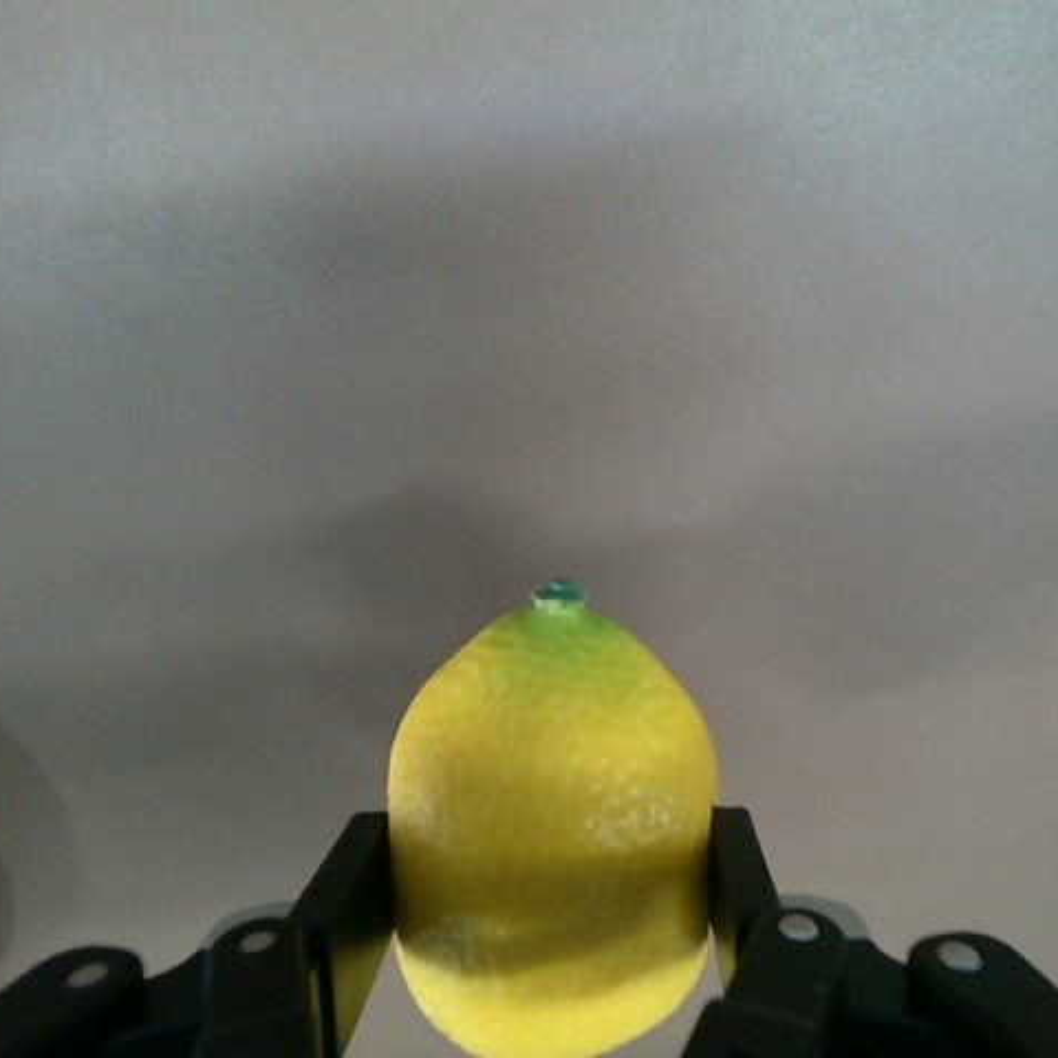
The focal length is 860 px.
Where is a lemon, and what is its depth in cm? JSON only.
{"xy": [554, 776], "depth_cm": 13.4}
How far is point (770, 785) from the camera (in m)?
0.30
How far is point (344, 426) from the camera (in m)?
0.25
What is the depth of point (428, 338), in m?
0.24
